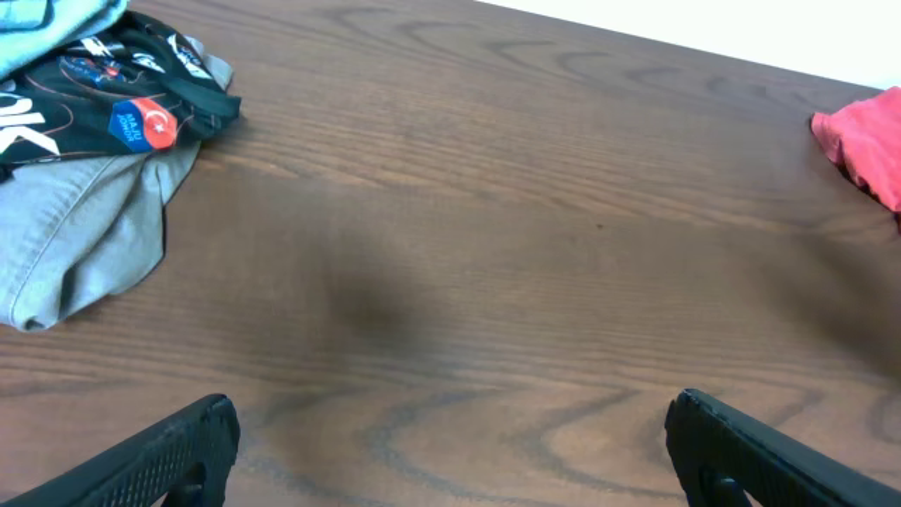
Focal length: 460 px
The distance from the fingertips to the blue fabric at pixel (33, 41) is 348 mm.
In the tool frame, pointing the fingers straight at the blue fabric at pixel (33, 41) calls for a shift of 253 mm to the left and 67 mm up.
